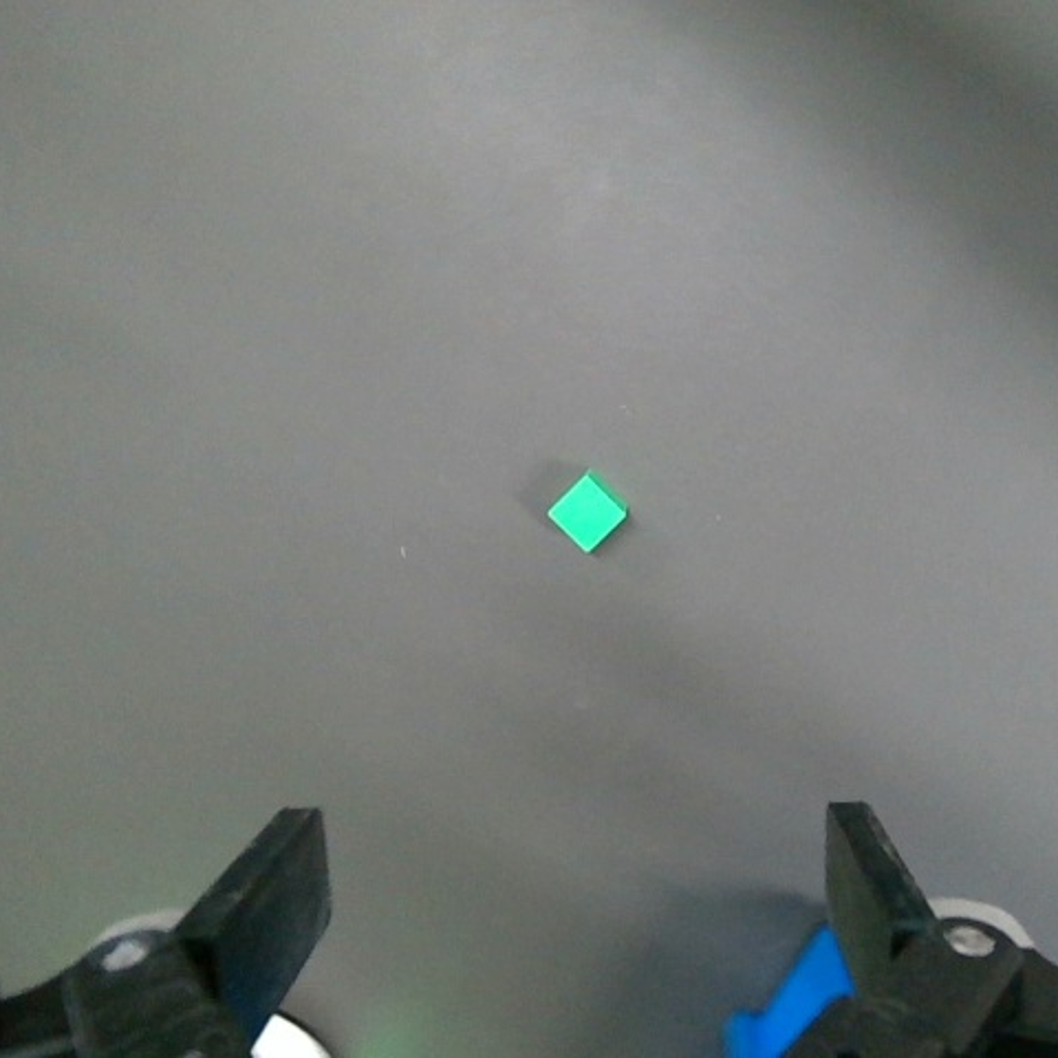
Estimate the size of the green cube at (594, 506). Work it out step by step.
True size ≈ 4.1 cm
Edge pixels: (567, 534), (611, 490)
Size in the image = √((611 − 567)² + (534 − 490)²) = 62 px
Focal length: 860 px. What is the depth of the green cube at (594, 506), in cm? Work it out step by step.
Depth = focal length × true size ÷ size in the image = 860 × 4.1 ÷ 62 = 56.9 cm
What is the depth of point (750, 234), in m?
0.530
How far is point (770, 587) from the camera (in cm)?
57.4
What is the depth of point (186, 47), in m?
0.518
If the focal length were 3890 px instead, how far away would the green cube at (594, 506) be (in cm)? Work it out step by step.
Depth = focal length × true size ÷ size in the image = 3890 × 4.1 ÷ 62 = 257.2 cm
